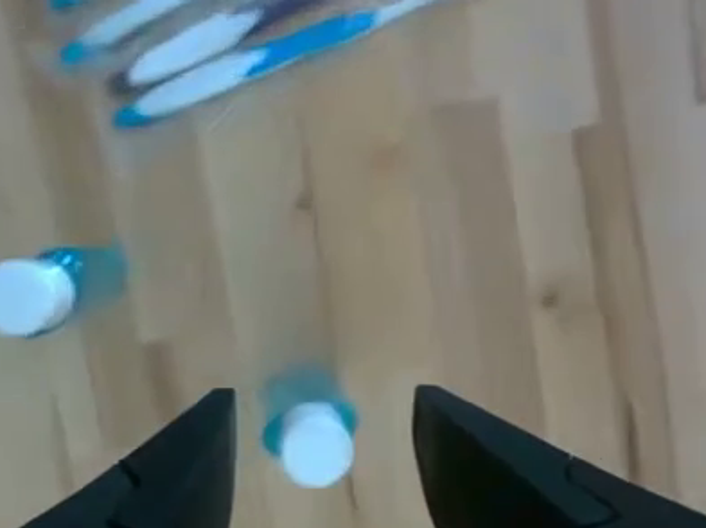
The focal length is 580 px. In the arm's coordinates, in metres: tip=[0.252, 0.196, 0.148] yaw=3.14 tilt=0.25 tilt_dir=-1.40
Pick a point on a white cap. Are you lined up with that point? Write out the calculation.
White cap: at (315, 440)
Where the gripper would land: (320, 320)
Offset right in the image ≈ -0.003 m
Offset up in the image ≈ -0.028 m
Image right, in the arm's axes = (cos(yaw), sin(yaw)) = (cos(3.14), sin(3.14)) = (-1.000, 0.002)
Image up, in the arm's axes = (-sin(yaw), cos(yaw)) = (-0.002, -1.000)
Move = offset right * image right + offset up * image up = -0.003 * (-1.000, 0.002) + (-0.028) * (-0.002, -1.000) = (0.003, 0.028) m
Goal = tip + move = (0.252, 0.196) + (0.003, 0.028) = (0.255, 0.224) m
Distance to move = sqrt(0.003^2 + 0.028^2) = 0.028 m
Lined up (within 0.02 m)? 0.028 >= 0.02, so no
